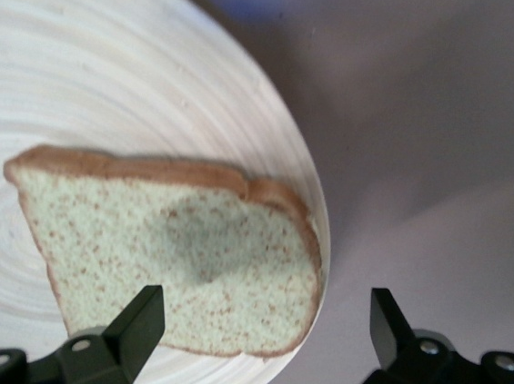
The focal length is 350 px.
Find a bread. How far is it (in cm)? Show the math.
Pixel: (120, 225)
Edge pixels: (34, 240), (319, 271)
Span in pixels = √((319 - 34)² + (271 - 240)²) = 287 px
Physical span ≈ 14.5 cm
Distance = focal length × physical span / span in pixels = 350 × 14.5 / 287 = 17.7 cm
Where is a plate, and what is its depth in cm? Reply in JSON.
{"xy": [115, 66], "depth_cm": 14.4}
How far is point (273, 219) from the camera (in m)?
0.15
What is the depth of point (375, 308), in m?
0.14
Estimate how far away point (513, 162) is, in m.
0.20
